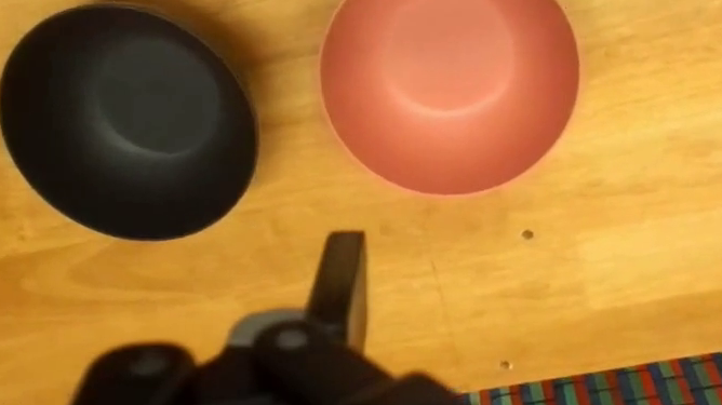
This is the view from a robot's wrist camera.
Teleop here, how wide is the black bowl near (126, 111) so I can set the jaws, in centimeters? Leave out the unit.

17.2

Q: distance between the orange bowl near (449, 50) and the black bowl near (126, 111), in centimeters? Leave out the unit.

24.3

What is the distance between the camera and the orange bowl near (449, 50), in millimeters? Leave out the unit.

568

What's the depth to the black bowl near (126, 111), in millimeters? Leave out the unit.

589

